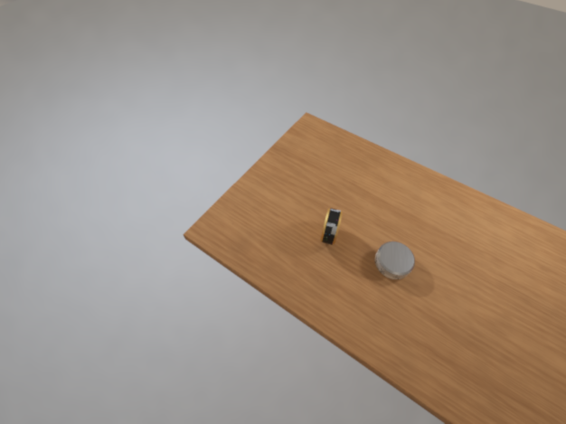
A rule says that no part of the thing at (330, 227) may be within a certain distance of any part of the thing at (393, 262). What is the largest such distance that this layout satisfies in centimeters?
10
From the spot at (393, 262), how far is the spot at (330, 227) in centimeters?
16
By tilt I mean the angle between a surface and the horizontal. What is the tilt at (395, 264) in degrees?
0
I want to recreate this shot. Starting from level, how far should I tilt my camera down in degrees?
57
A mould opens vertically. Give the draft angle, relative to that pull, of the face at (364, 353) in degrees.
90
